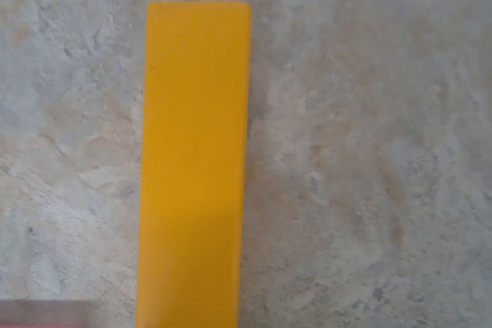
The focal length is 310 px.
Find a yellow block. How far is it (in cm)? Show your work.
Position in the image: (197, 41)
Endpoints: (141, 173), (243, 176)
Apparent size = sqrt((243 - 141)^2 + (176 - 173)^2) = 102 px
Real size: about 2.9 cm
Depth = focal length * real size / apparent size = 310 * 2.9 / 102 = 8.8 cm
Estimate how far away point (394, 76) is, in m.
0.09
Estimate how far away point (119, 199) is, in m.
0.10
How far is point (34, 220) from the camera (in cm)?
10.8
